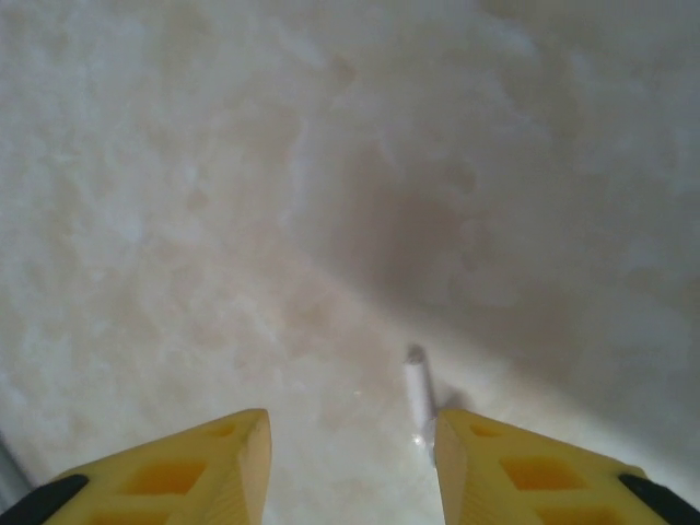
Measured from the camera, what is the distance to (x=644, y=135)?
104 millimetres

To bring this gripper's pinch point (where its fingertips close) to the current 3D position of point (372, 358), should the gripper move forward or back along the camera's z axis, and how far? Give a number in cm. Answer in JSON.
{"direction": "forward", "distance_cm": 4.9}

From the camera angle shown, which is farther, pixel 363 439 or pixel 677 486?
pixel 363 439

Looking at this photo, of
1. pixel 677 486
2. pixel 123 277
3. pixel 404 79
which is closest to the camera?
pixel 677 486

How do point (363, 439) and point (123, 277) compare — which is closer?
point (363, 439)

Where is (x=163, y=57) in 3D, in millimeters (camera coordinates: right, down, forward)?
(-81, -91, 185)

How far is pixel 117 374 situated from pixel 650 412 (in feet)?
0.707

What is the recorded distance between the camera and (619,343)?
0.355 feet

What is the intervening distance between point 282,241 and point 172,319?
70 mm

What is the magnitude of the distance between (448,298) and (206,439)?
79 millimetres

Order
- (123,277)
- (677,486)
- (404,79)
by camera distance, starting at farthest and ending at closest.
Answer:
1. (123,277)
2. (404,79)
3. (677,486)

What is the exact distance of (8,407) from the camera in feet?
0.867

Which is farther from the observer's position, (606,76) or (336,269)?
(336,269)

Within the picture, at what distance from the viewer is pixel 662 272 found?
0.103 meters

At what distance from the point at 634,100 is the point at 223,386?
0.547 feet

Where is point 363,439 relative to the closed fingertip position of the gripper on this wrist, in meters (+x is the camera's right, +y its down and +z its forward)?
(0.004, 0.023, 0.051)

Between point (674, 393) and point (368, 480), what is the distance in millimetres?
93

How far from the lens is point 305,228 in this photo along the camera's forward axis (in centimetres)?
15.3

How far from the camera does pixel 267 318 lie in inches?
6.40

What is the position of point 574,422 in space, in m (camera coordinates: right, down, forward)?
(0.060, 0.041, 0.114)

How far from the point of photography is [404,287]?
136 mm

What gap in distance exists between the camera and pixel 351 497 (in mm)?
148

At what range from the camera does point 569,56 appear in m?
0.111

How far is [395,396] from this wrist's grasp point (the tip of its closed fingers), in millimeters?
48

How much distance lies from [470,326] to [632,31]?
85 millimetres

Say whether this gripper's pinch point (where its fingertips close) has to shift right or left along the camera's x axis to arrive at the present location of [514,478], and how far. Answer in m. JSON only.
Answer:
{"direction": "right", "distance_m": 0.027}

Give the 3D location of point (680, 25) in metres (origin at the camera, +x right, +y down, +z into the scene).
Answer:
(0.077, -0.056, 0.100)
